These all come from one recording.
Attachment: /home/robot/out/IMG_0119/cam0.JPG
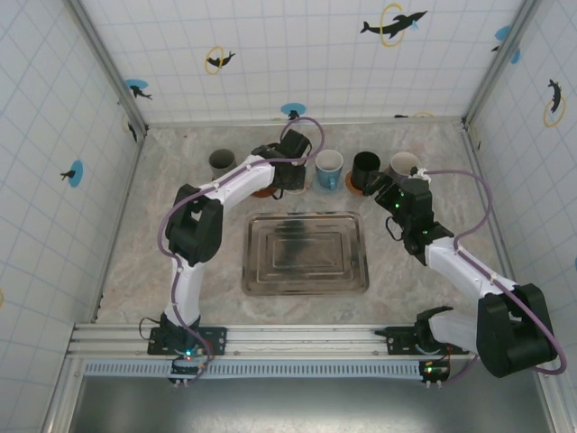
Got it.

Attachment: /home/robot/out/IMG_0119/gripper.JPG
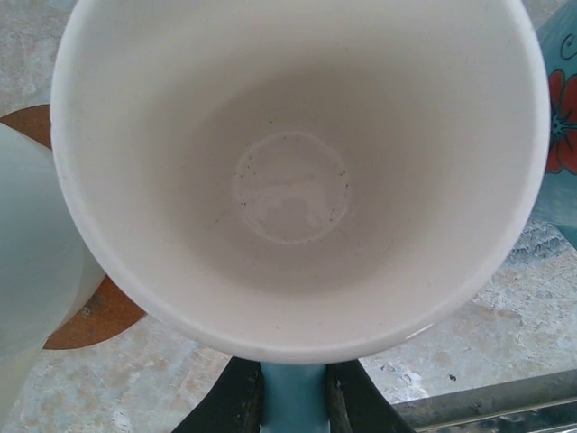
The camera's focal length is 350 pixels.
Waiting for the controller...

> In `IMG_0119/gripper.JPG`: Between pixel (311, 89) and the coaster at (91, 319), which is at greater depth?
the coaster at (91, 319)
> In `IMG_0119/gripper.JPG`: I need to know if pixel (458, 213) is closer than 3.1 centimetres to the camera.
nope
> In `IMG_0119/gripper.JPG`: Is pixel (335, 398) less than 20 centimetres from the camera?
yep
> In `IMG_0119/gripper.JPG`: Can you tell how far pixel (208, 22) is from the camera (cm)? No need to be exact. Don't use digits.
eight centimetres
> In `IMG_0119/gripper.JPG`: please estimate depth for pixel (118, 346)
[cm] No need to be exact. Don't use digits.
seventeen centimetres
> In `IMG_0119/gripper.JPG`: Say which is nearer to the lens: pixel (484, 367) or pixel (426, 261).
pixel (426, 261)
